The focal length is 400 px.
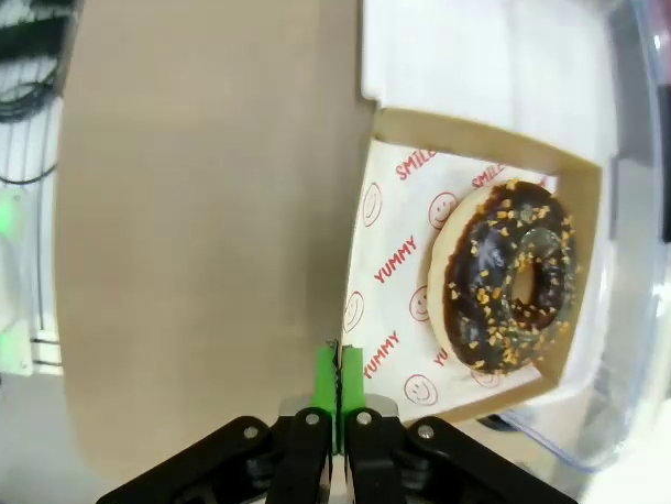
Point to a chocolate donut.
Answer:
(513, 275)

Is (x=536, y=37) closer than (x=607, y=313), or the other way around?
(x=536, y=37)

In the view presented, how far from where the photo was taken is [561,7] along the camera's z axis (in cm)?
35.4

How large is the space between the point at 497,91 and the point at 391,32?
0.119 m

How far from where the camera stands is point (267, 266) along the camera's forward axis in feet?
1.042

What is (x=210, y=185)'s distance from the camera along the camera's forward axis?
30.1 cm

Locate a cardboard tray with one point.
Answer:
(410,228)

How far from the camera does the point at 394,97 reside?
31.9cm

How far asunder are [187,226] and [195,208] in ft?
0.050

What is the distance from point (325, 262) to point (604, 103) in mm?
380

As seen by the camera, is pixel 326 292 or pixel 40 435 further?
pixel 40 435

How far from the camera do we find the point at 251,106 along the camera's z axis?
0.301m

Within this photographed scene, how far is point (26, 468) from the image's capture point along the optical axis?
3.311ft

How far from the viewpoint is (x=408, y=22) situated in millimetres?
314

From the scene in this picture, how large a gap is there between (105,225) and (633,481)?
0.930m

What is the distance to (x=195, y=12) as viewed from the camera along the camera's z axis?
0.922ft

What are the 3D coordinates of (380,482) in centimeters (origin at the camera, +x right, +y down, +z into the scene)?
(1.0, 5.1, 7.8)

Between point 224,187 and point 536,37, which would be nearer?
point 224,187

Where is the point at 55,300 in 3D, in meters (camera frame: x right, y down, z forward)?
(-0.238, 0.040, 0.279)
